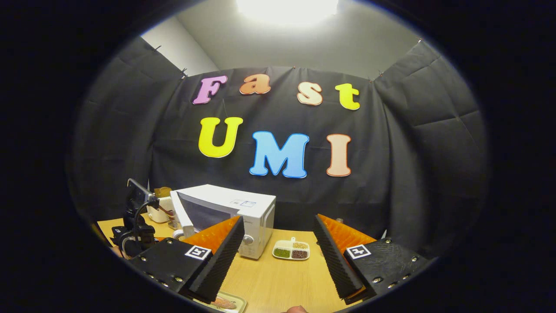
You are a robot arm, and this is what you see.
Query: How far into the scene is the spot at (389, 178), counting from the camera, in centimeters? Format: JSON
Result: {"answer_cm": 64.2}
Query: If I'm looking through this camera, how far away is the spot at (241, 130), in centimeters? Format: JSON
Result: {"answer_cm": 85.6}
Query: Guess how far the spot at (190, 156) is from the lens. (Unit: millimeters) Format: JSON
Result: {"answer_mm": 866}
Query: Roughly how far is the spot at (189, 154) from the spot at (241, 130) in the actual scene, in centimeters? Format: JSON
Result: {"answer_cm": 45.2}
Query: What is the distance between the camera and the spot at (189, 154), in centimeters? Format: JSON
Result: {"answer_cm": 86.6}
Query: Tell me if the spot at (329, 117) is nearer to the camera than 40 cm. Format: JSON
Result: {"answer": false}
